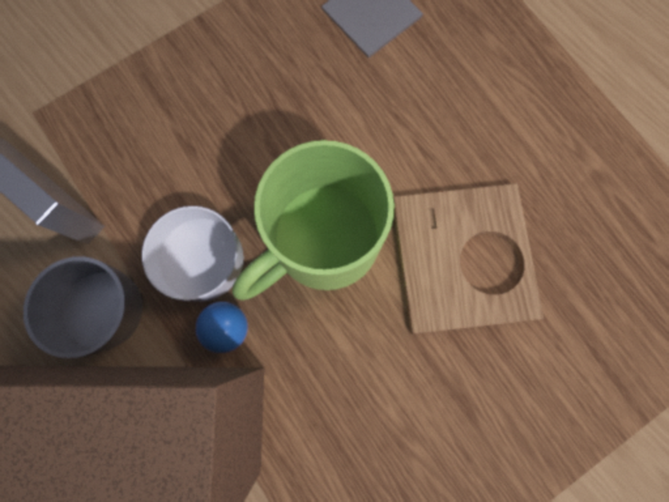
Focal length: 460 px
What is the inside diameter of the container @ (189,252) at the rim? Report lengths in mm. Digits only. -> 65
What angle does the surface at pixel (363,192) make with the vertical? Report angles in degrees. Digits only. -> 0
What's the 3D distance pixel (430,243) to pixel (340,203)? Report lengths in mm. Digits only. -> 76
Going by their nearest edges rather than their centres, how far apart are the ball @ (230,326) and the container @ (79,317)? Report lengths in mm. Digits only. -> 45
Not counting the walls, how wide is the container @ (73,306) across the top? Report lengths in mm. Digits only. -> 62
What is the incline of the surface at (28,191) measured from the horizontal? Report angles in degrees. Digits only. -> 1
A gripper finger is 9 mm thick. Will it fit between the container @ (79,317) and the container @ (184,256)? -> yes
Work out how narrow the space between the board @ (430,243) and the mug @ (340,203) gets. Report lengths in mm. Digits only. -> 13
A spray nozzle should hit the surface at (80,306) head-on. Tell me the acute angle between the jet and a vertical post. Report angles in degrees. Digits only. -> 0
